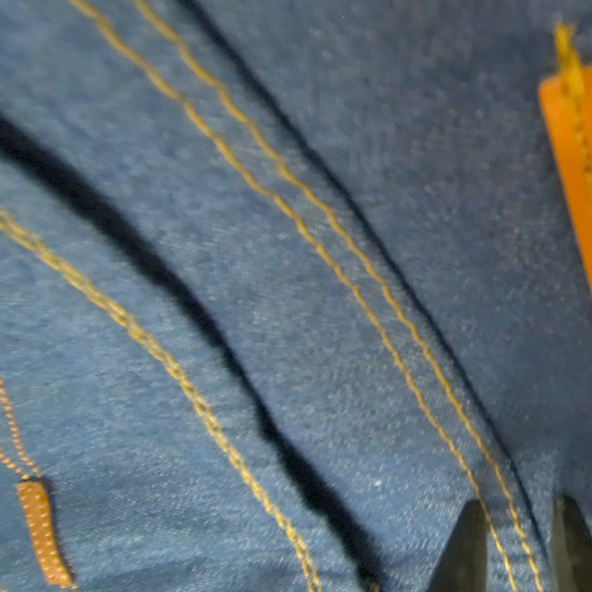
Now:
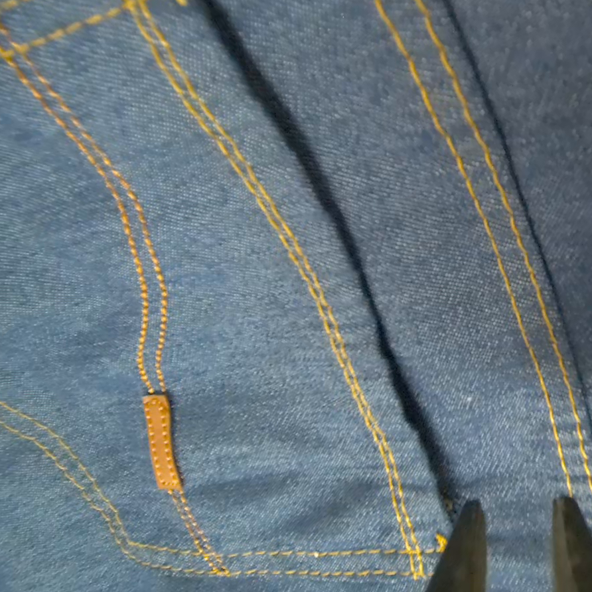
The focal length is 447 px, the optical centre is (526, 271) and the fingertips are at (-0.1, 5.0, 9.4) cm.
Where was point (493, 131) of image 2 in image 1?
[329, 188]
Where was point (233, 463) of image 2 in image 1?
[126, 554]
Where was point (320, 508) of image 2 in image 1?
out of view
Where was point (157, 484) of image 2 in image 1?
[47, 579]
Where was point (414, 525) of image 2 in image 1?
out of view
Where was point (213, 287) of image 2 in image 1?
[58, 369]
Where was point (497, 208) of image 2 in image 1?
[363, 276]
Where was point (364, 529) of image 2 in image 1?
out of view
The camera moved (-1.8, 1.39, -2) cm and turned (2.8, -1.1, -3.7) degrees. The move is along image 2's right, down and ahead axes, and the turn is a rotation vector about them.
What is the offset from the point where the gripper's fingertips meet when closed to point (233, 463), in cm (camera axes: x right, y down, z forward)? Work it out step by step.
In image 1: (126, 554)
Lens distortion: small
Corrected for the turn = (126, 554) rotated by (-2.8, 1.1, 3.7) degrees = (111, 553)
Shift in x = 111 - 233 = -122 px
Pixels from centre = 111 - 526 = -415 px
Depth = (focal length * move right - pixels from centre * move ahead) / shift = (447 * (-1.8) - (-415) * (-2)) / (-122) = (-804.6 - 830) / (-122) = -1634.6 / (-122) = 13.4 cm
Right of the camera ≈ -8.8 cm
Down from the camera ≈ 5.4 cm
From the fingertips = (right, down, depth) - fingertips = (-8.8, 5.4, 13.4) - (-0.1, 5.0, 9.4) = (-8.7, 0.4, 4.0) cm
Would the fingertips close on that exact spot? no
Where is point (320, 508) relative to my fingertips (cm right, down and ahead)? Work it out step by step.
In image 1: out of view, so can't triangulate
Estimated depth ≈ 13.9 cm
Right of the camera ≈ -6.4 cm
Down from the camera ≈ 6.9 cm
From the fingertips = (right, down, depth) - fingertips = (-6.4, 6.9, 13.9) - (-0.1, 5.0, 9.4) = (-6.3, 1.9, 4.5) cm
Would the fingertips close on that exact spot? no
